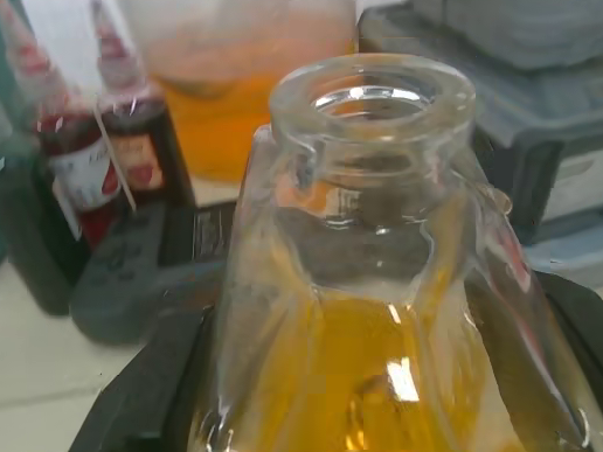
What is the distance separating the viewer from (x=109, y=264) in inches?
9.31

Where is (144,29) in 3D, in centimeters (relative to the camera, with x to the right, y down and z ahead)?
(-10.0, -12.5, 30.1)

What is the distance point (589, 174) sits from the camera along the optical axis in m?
0.218

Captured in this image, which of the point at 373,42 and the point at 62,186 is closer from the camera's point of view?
the point at 62,186

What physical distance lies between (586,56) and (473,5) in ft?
0.218

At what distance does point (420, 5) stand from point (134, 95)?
0.187 m

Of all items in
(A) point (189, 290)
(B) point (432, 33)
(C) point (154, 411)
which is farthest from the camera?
(B) point (432, 33)

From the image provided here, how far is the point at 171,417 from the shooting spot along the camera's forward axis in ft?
0.197

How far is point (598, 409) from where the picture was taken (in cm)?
5.9

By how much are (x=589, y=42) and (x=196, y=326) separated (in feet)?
0.854

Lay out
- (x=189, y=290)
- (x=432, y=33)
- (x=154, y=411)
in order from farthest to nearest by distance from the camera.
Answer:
(x=432, y=33), (x=189, y=290), (x=154, y=411)

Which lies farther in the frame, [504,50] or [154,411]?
[504,50]

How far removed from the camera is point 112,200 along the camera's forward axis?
10.91 inches

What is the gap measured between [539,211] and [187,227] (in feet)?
0.632

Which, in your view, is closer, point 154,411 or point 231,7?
point 154,411

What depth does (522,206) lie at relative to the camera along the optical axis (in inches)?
8.69

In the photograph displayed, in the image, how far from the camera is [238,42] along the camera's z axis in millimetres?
288

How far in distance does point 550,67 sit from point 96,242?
27.0cm

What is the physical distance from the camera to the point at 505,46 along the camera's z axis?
0.236 meters

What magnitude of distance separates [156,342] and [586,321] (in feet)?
0.216

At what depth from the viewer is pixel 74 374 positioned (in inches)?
9.07

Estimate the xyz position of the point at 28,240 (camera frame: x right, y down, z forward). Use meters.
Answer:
(-0.134, 0.007, 0.232)

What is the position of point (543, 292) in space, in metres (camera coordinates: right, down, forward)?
(0.040, 0.011, 0.073)
